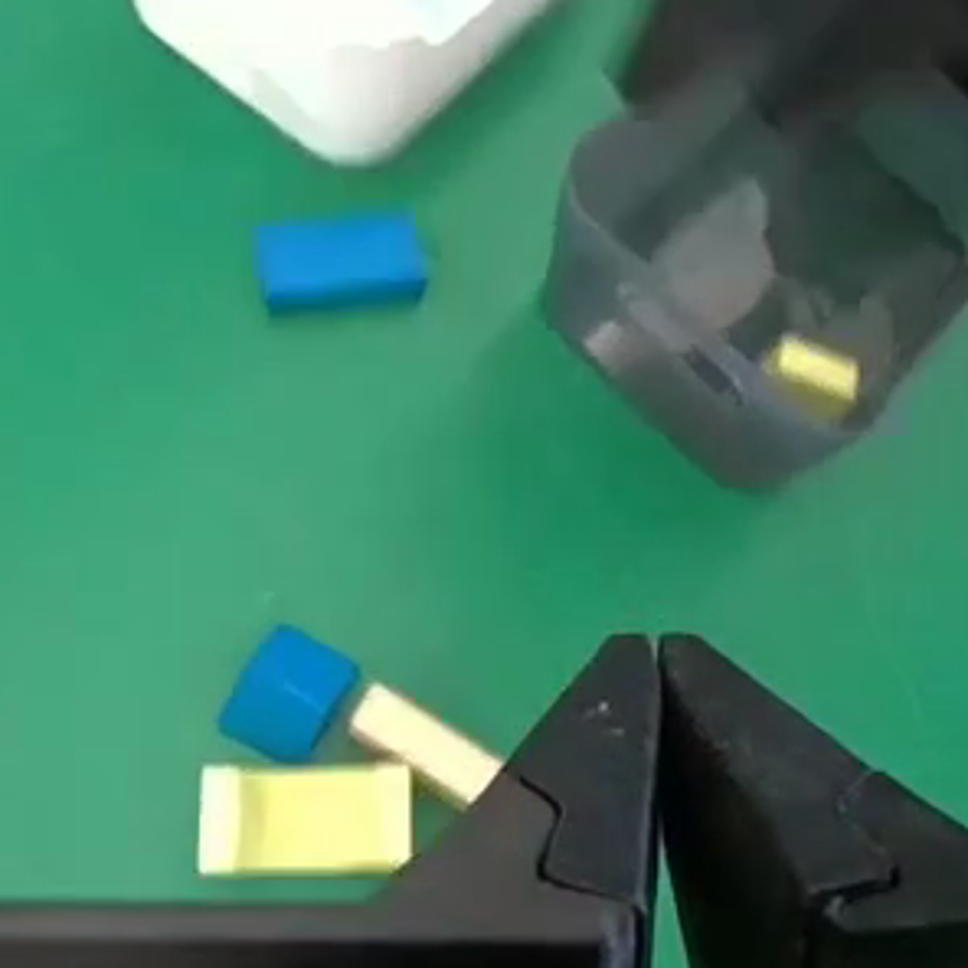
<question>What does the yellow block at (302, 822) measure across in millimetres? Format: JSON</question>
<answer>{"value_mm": 30}</answer>
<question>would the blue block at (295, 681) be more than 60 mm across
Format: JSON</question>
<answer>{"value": false}</answer>
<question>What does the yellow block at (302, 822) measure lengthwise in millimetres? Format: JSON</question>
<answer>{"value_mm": 61}</answer>
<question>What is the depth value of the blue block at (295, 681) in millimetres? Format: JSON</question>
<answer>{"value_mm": 335}</answer>
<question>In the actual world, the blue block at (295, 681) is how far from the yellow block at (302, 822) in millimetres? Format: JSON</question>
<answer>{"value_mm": 43}</answer>
